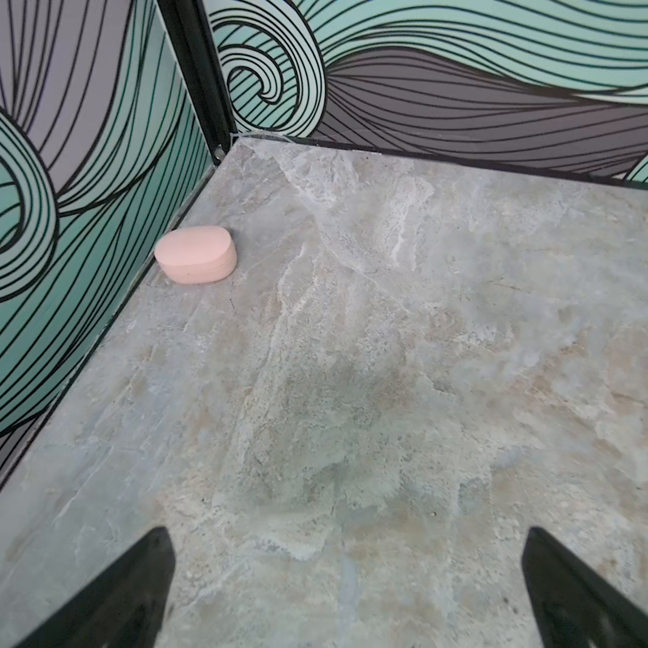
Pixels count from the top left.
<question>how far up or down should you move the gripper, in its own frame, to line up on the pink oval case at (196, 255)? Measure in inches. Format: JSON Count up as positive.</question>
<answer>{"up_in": 0.4}</answer>
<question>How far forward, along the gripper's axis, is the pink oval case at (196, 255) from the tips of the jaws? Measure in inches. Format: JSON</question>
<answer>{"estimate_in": 8.3}</answer>
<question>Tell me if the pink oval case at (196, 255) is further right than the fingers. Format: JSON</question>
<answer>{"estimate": false}</answer>
